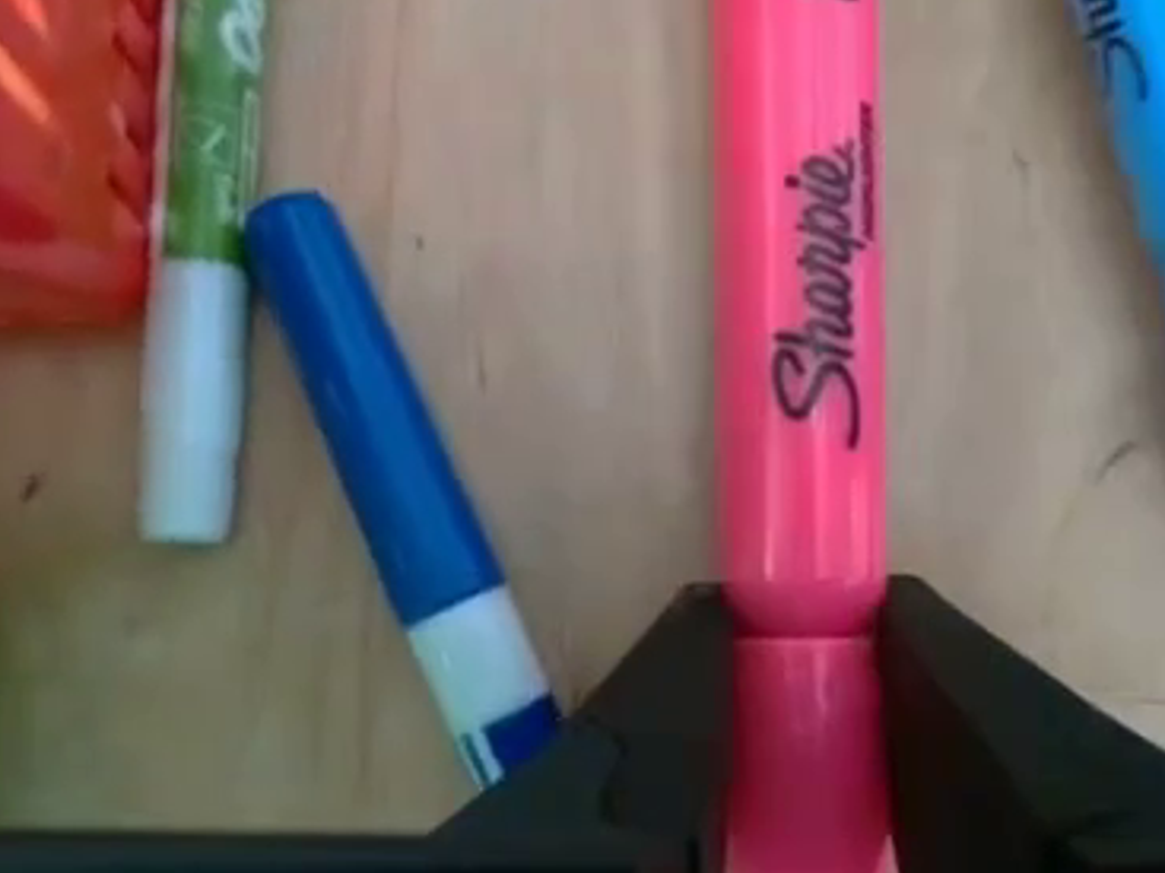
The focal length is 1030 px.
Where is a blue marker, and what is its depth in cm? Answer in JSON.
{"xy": [423, 538], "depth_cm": 10.0}
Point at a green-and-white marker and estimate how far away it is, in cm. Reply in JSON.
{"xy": [198, 309], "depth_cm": 10.7}
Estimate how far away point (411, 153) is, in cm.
11.9
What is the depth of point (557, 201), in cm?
11.8
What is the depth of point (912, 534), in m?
0.114
